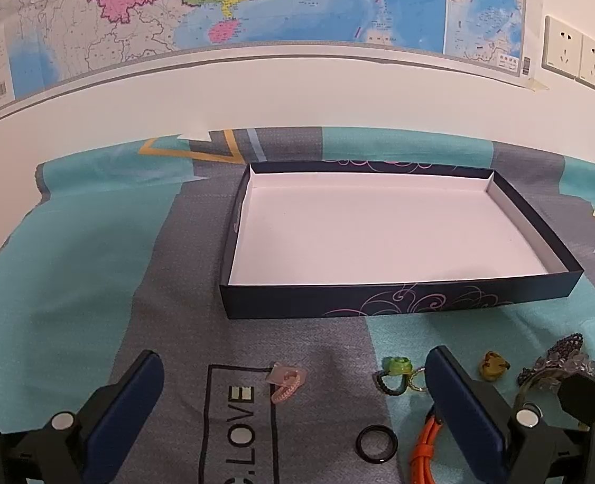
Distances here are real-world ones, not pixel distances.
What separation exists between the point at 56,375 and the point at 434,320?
0.883ft

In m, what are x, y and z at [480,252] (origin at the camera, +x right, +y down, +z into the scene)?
(0.169, 0.008, 0.267)

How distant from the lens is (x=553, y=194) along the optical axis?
1.203 ft

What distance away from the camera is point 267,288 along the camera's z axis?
0.195 metres

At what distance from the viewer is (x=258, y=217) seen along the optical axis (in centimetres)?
30.8

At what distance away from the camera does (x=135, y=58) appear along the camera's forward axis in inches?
13.23

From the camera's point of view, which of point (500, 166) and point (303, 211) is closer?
point (303, 211)

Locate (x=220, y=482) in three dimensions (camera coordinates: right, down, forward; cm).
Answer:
(-3.8, 11.8, 12.5)

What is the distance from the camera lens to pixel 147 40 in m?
0.324

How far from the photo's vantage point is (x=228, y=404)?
0.533 ft

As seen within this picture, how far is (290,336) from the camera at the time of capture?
203 millimetres

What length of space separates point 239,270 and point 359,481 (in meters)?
0.174

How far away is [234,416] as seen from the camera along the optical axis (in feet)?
0.516

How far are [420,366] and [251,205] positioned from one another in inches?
8.72

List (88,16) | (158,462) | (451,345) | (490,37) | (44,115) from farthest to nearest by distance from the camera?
(44,115) > (490,37) > (88,16) > (451,345) > (158,462)

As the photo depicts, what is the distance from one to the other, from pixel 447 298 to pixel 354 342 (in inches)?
2.88

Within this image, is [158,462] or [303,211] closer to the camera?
[158,462]

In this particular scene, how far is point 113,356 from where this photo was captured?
18.2 centimetres

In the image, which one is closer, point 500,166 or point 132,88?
point 132,88

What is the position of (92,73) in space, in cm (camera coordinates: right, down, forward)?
(-27.9, -23.6, 33.8)

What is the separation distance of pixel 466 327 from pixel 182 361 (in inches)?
7.63

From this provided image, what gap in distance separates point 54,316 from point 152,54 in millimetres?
328

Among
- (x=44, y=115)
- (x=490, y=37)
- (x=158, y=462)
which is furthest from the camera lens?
(x=44, y=115)
